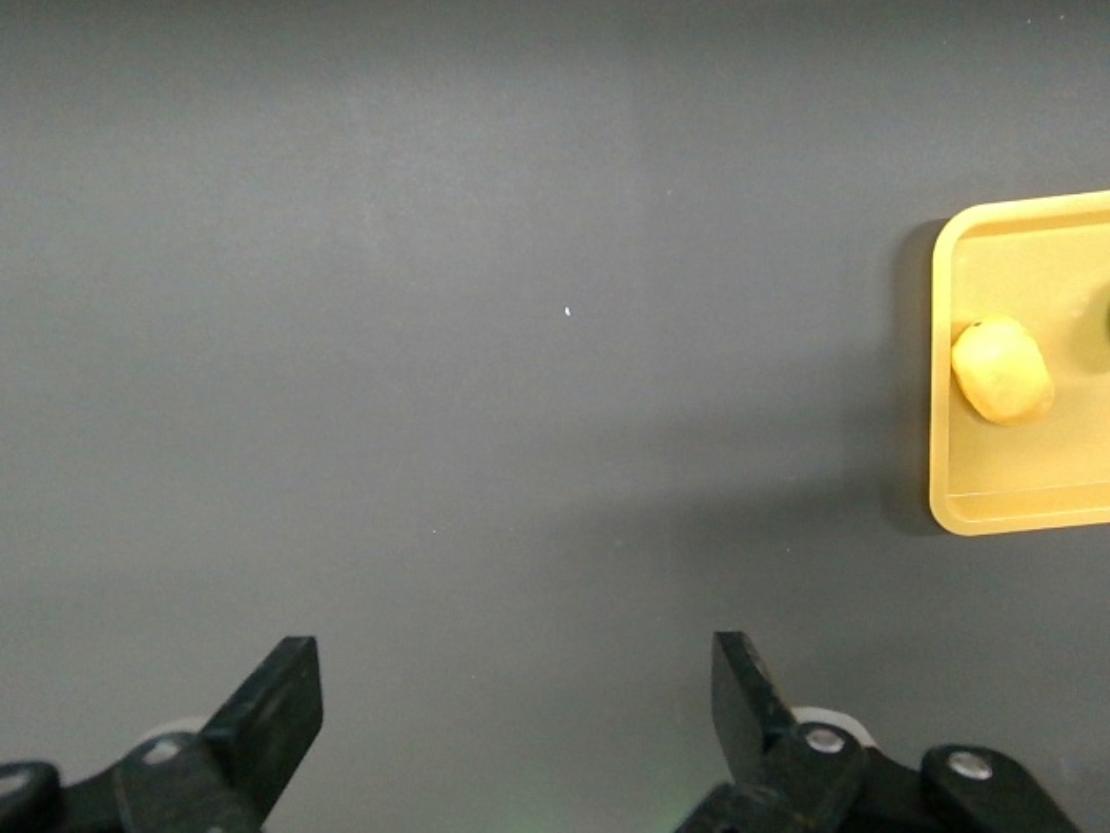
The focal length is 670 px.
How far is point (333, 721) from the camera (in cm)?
62.9
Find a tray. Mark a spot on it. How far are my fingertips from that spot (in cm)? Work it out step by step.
Where the fingertips would meet: at (518, 678), depth ≈ 16.4 cm
Tray: at (1031, 259), depth ≈ 52.8 cm
Ahead = object depth - fingertip depth = 52.8 - 16.4 = 36.4 cm
Right of the fingertips ≈ 38.4 cm
Down from the fingertips ≈ -19.3 cm
Total distance = √(ahead² + right² + down²) = √(36.4² + 38.4² + (-19.3)²) = 56.3 cm
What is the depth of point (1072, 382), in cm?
55.0
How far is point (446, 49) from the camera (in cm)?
50.3
